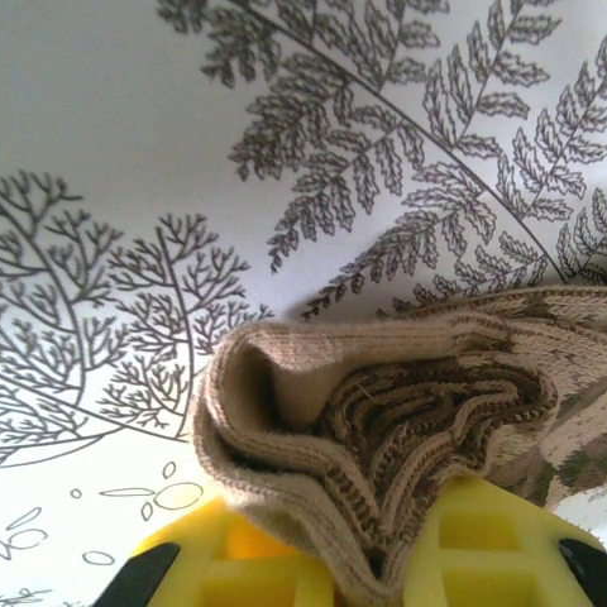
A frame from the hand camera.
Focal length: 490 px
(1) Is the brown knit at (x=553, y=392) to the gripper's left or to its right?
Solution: right
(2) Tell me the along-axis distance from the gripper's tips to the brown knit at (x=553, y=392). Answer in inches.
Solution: 0.4
